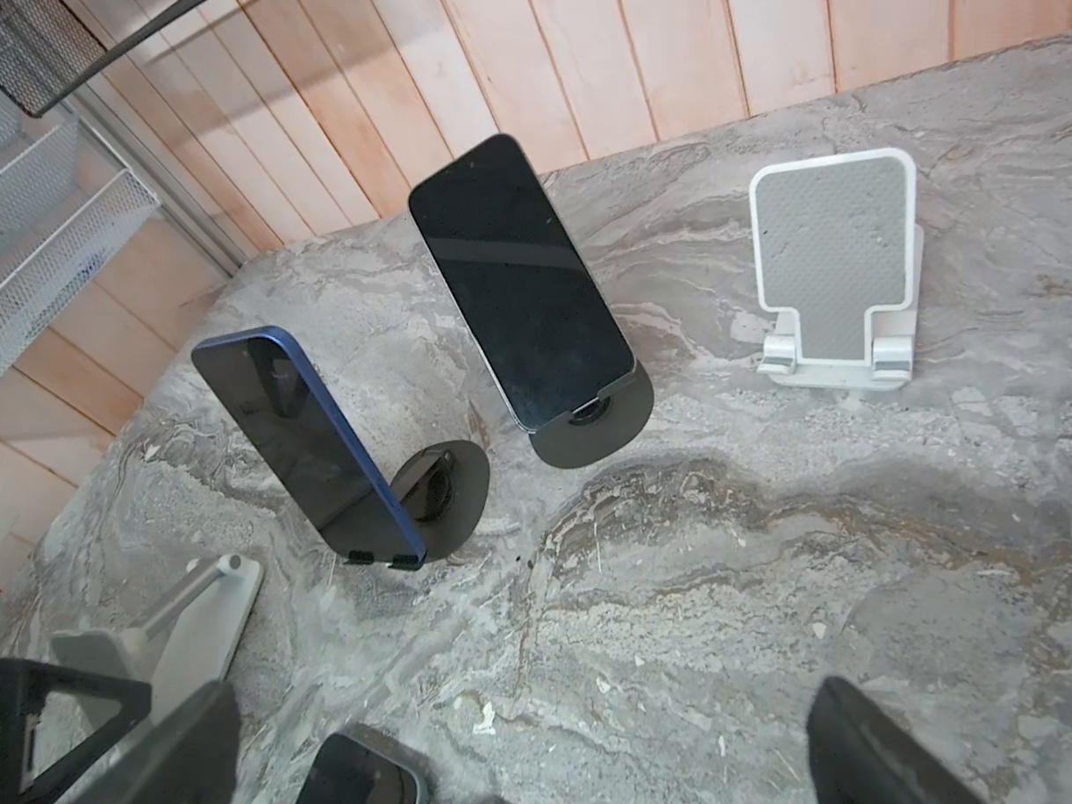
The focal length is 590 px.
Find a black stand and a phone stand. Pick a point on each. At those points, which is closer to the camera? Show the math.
Black stand: pixel (576, 439), depth: about 35.8 cm
Phone stand: pixel (839, 241), depth: about 26.5 cm
Comparison: 26.5 < 35.8
Closer to the camera: phone stand
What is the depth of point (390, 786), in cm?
27.4
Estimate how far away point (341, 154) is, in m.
0.664
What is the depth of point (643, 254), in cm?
43.3
